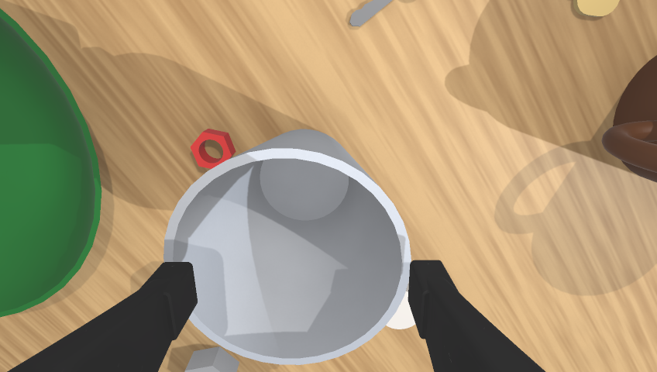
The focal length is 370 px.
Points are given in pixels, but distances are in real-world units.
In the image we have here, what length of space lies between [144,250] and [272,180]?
0.309 feet

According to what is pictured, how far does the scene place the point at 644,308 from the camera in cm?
24.2

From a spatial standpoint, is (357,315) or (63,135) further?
(63,135)

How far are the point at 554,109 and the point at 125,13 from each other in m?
0.229

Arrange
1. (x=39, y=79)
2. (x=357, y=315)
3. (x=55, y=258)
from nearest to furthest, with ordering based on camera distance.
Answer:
1. (x=357, y=315)
2. (x=39, y=79)
3. (x=55, y=258)

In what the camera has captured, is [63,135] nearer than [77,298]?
Yes

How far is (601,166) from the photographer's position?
21.0 cm

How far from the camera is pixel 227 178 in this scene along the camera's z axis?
0.464 feet

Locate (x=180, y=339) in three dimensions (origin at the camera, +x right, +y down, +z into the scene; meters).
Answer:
(-0.101, 0.104, 0.249)

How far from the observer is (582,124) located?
0.663 ft

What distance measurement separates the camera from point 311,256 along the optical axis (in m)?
0.184

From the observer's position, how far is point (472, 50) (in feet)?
0.621

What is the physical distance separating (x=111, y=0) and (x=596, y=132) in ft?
0.868

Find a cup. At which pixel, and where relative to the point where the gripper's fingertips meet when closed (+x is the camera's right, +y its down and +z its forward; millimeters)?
(290, 251), offset (-11, 5, 77)

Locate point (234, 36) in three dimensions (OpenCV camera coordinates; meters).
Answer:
(-0.048, -0.076, 0.187)

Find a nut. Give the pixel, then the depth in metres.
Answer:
[204,155], 0.201 metres

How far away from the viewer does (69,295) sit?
237mm

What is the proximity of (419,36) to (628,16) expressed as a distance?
105mm

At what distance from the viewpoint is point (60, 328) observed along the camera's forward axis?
0.806 ft
